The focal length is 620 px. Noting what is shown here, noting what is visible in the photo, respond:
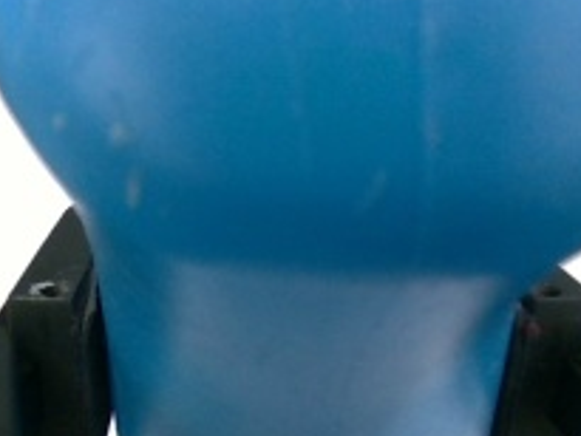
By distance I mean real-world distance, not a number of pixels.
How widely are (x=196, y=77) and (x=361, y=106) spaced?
0.011 m

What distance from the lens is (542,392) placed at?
0.270ft

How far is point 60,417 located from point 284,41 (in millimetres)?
58

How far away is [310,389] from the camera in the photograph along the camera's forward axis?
0.204 feet

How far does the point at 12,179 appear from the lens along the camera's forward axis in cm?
32.2

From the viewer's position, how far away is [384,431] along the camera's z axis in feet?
0.226

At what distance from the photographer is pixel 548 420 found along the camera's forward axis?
0.084m

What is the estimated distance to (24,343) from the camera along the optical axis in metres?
0.072

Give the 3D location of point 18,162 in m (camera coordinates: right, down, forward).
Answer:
(-0.154, -0.031, 0.333)

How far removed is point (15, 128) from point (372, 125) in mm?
364

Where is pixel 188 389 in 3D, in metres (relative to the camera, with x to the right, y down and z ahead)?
(-0.011, 0.018, 0.066)

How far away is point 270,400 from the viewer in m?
0.064

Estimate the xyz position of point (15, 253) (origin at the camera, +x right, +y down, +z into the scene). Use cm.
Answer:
(-13.1, 1.7, 28.1)

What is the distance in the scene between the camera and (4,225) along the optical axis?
0.969 feet

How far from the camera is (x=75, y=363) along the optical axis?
0.072 meters
